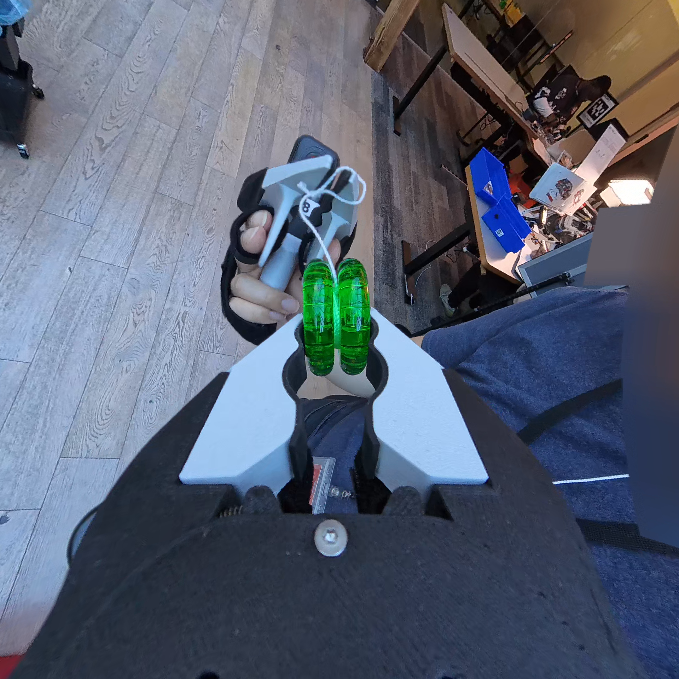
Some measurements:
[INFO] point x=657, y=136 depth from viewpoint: 4.7 m
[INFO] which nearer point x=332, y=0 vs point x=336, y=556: Point x=336, y=556
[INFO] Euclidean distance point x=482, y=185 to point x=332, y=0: 3.1 m
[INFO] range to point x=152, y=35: 1.7 m
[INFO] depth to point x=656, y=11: 3.4 m
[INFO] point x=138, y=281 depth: 1.2 m
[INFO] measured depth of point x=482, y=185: 1.6 m
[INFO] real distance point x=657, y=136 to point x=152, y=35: 7.3 m
